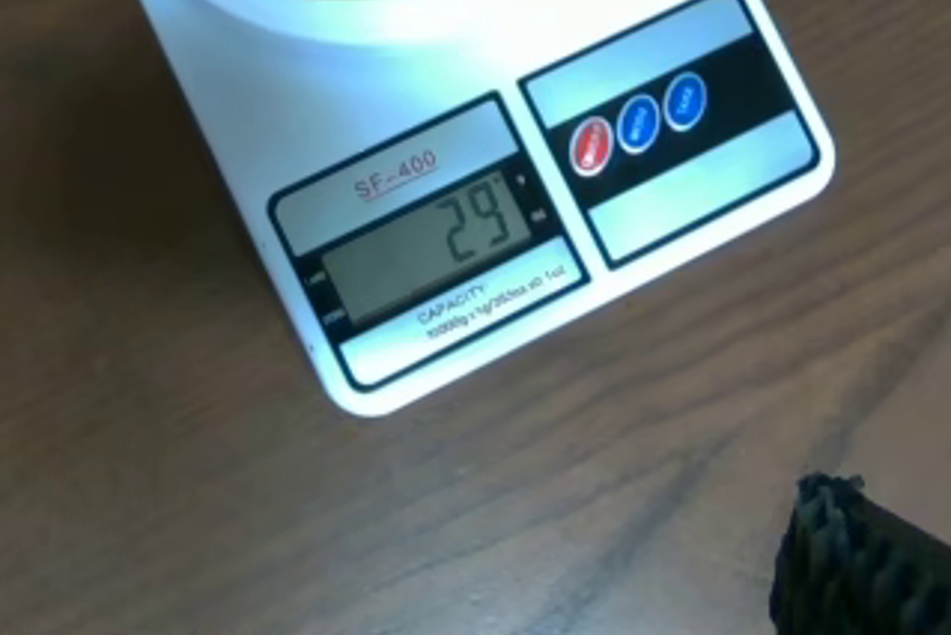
- Looking through the camera, how would the display @ (466, 228) have to move, left/right, up/down and forward/back, to end up at the white scale @ (505, 135)? Report lengths in inches. Use signs: + is right and down and forward.
= [0.4, -0.9, 0.1]
- is a 0.3in opening between the fingers too small for the display? Answer yes or no.
= yes
